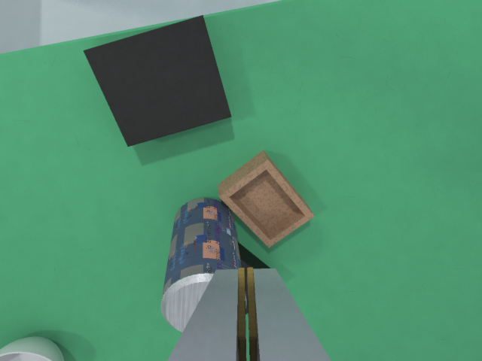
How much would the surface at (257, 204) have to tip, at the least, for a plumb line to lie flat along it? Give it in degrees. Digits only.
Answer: 90
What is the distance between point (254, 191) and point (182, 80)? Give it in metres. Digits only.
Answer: 0.14
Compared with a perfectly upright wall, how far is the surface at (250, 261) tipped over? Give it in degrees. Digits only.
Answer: 1
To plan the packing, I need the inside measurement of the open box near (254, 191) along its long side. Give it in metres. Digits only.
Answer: 0.07
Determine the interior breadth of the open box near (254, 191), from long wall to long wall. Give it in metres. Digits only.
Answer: 0.05
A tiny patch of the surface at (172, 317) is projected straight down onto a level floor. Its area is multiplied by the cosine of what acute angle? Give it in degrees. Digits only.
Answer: 0
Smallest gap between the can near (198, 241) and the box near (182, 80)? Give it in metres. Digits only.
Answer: 0.08
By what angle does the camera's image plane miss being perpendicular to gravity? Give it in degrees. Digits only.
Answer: 27
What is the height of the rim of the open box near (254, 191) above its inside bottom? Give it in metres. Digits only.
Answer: 0.02
